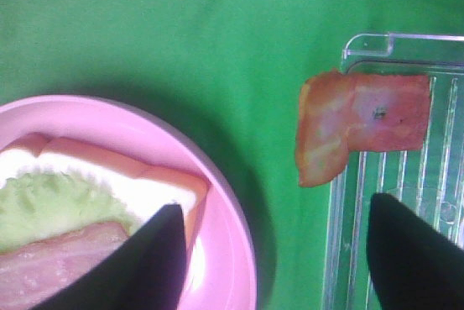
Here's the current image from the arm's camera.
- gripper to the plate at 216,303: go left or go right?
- left
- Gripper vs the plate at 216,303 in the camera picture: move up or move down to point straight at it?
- down
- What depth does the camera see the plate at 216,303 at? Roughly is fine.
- 27 cm
